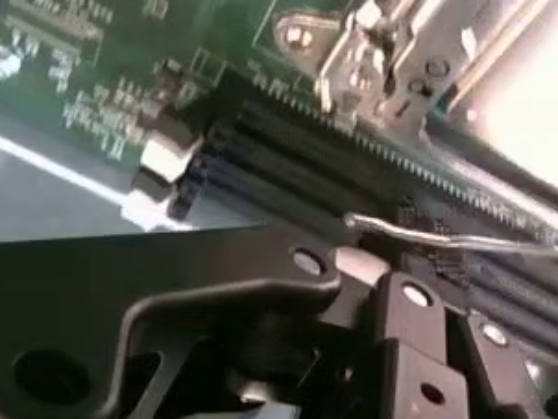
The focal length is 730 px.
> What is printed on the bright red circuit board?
The board is green, with white markings.
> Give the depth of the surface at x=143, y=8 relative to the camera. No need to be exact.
15 centimetres
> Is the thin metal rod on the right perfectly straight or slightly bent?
The thin metal rod is slightly bent.
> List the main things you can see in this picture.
Circuit board, long dark slots, metal bracket, bent metal rod, black gripper
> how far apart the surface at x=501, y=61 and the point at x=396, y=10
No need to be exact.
2 centimetres
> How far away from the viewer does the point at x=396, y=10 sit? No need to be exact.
12 centimetres
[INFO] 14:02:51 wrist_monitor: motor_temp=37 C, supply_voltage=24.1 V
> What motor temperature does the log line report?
The log line reports a motor temperature of 37 C.
